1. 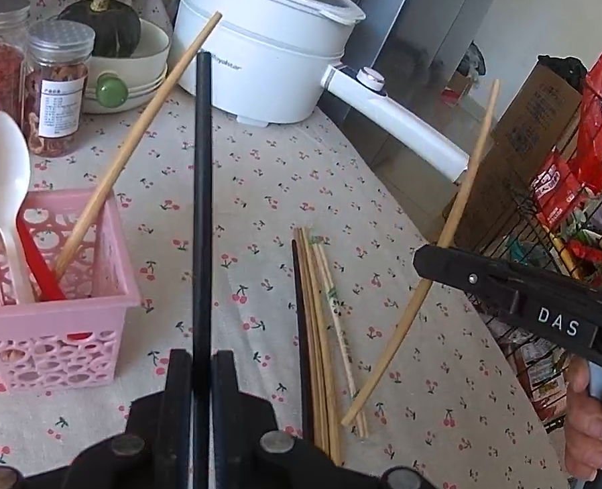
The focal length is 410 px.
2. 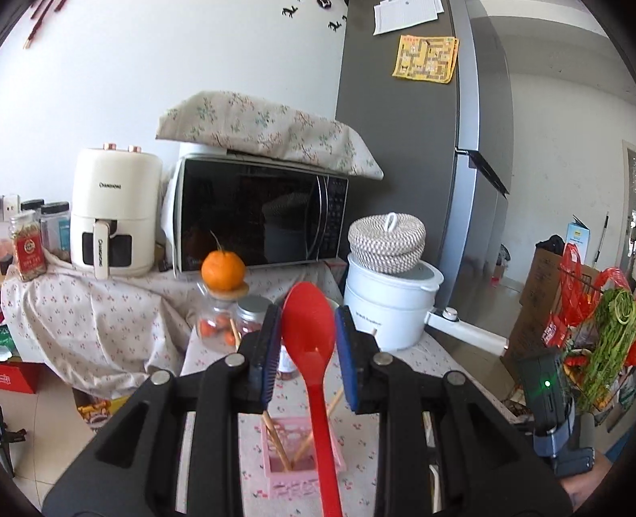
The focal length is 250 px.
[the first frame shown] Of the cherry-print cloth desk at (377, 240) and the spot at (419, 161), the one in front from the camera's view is the cherry-print cloth desk at (377, 240).
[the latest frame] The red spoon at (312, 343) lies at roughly 0.116 meters from the camera.
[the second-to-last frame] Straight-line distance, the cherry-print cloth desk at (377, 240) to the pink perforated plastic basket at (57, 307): 0.362 meters.
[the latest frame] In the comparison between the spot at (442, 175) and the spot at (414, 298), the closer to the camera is the spot at (414, 298).
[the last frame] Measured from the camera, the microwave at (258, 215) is 0.550 meters away.
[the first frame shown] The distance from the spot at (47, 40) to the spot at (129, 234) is 0.176 meters.
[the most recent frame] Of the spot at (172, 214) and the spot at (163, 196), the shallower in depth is the spot at (172, 214).
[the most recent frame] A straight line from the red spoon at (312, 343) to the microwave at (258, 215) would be 0.476 meters long.
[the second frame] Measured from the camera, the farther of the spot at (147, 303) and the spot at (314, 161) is the spot at (314, 161).
